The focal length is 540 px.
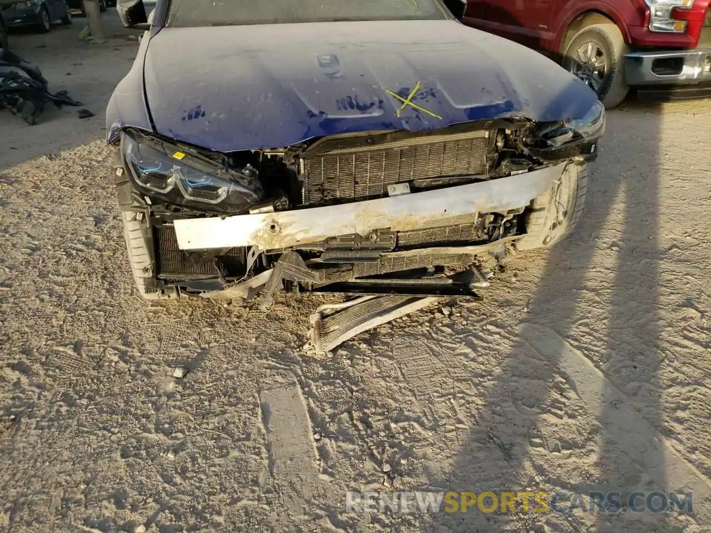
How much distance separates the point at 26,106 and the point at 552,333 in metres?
6.22

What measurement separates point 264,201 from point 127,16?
2.12 metres

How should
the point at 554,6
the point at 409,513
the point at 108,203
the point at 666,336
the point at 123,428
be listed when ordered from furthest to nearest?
1. the point at 554,6
2. the point at 108,203
3. the point at 666,336
4. the point at 123,428
5. the point at 409,513

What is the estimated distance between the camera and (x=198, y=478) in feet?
6.53

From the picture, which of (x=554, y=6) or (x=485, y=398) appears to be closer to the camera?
(x=485, y=398)

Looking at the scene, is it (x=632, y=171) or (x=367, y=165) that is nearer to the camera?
(x=367, y=165)

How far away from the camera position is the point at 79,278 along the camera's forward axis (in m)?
3.18

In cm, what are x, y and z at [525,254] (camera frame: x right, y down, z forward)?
(107, -8, 339)

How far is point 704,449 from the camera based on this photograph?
206 cm

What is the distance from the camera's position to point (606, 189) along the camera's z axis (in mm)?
4117

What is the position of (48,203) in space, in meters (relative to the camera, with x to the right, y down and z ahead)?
(-2.32, -0.48, 4.05)

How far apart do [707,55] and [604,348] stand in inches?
168

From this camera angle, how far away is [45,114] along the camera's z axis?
645cm

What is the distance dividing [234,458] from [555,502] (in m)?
1.19

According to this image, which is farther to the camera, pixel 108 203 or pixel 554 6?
pixel 554 6

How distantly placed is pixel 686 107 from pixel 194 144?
6069 millimetres

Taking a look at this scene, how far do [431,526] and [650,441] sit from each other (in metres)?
0.96

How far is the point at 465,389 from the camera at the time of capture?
236 centimetres

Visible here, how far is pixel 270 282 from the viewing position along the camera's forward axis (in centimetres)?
250

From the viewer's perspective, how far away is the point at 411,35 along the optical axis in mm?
3121

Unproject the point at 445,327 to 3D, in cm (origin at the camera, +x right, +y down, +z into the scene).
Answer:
(46, 32, 276)

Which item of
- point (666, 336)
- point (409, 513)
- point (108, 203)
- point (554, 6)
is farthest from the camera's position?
point (554, 6)

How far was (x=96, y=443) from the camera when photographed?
7.00ft
